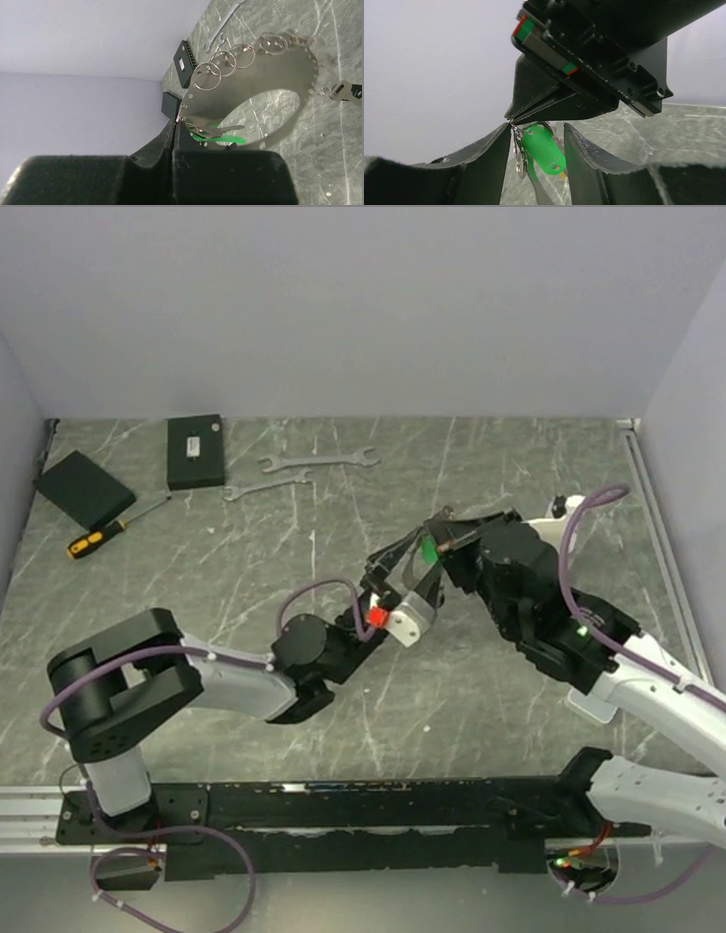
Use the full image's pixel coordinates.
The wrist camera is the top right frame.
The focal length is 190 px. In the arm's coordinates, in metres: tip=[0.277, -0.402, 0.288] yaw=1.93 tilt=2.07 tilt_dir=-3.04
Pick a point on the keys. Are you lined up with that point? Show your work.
Keys: pixel (519, 153)
Going straight down, the gripper lands at: (538, 129)
Offset right in the image ≈ -0.022 m
Offset up in the image ≈ -0.009 m
Image right, in the arm's axes = (cos(yaw), sin(yaw)) = (cos(1.93), sin(1.93)) = (-0.352, 0.936)
Image up, in the arm's axes = (-sin(yaw), cos(yaw)) = (-0.936, -0.352)
Move = offset right × image right + offset up × image up = -0.022 × (-0.352, 0.936) + (-0.009) × (-0.936, -0.352) = (0.016, -0.017) m
Goal = tip + move = (0.277, -0.402) + (0.016, -0.017) = (0.293, -0.419) m
Length of the move = √(0.016² + (-0.017)²) = 0.023 m
Lined up (within 0.02 m)? 0.023 ≥ 0.02, so no
